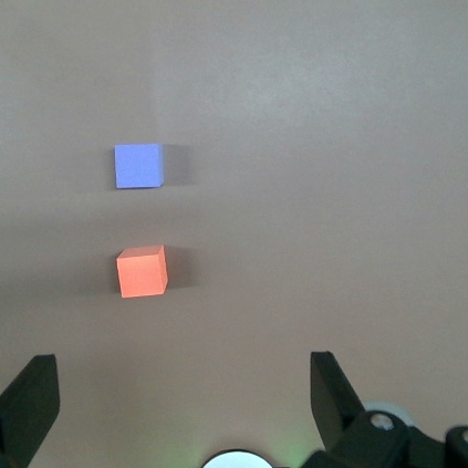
Query: Was the camera aimed too far left to have the orange block at pixel column 142, row 263 centred?
Result: no
Query: Sorting detections by x descending, would the sky-blue block at pixel column 137, row 160 come before or after an object sitting exactly at the image centre?
Result: after
